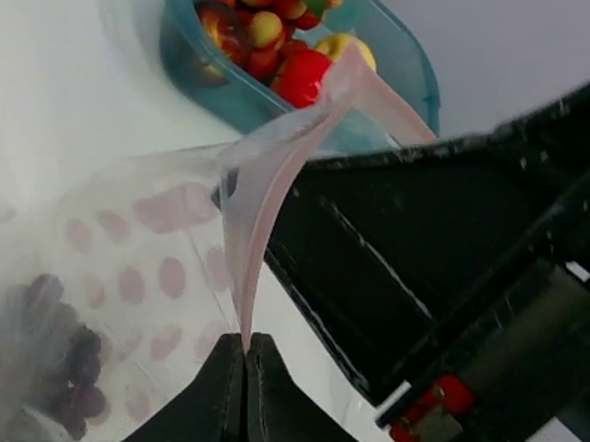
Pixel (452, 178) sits 14.0 cm from the camera.
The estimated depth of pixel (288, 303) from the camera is 56.1 cm.
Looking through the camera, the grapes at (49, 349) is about 38.9 cm away.
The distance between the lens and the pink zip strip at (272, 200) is 15.9 cm.
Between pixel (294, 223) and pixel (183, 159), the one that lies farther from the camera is pixel (183, 159).
